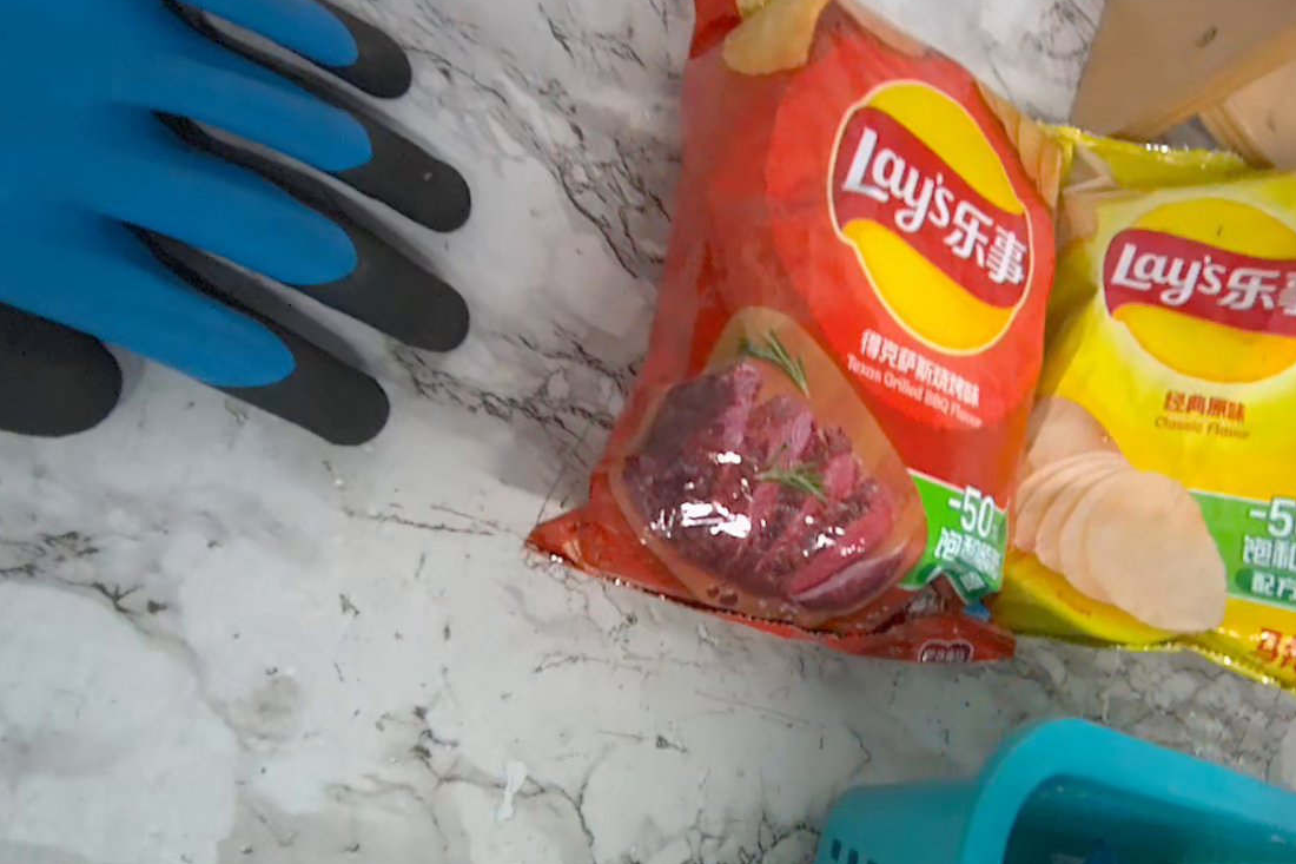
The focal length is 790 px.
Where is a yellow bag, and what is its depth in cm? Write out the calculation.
Location: (1204, 506)
Endpoints: (1206, 654), (1285, 173)
Span in the image = sqrt((1285 - 1206)^2 + (654 - 173)^2) = 487 px
Physical span: about 16.8 cm
Distance from the camera = focal length * physical span / span in the image = 790 * 16.8 / 487 = 27.3 cm
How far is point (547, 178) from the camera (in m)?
0.247
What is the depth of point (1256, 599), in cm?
26.0
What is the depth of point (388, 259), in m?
0.201
